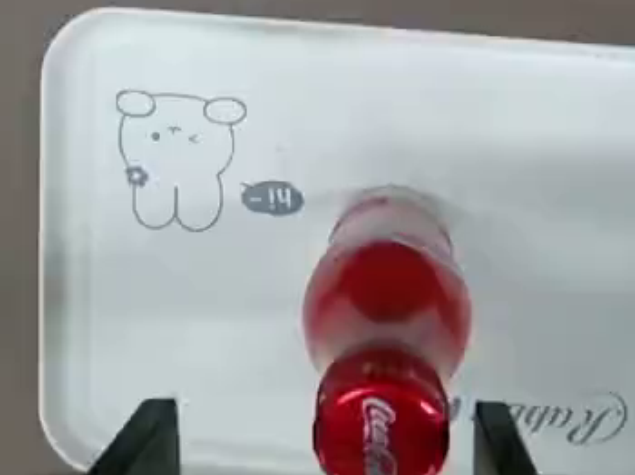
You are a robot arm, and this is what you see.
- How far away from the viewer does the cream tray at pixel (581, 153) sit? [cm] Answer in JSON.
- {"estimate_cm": 30.2}
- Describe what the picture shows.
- A red and clear bottle-shaped object with a shiny red Coca-Cola top sits between two dark gripper fingers, over a white tray printed with a cartoon animal and some lettering.
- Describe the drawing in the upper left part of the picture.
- a line-drawn cartoon animal, upside down
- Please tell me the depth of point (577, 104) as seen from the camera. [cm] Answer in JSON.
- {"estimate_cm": 29.8}
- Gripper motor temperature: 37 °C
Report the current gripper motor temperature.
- 37 °C
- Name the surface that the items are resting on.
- a white tray
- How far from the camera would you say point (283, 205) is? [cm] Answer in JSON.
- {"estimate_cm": 32.4}
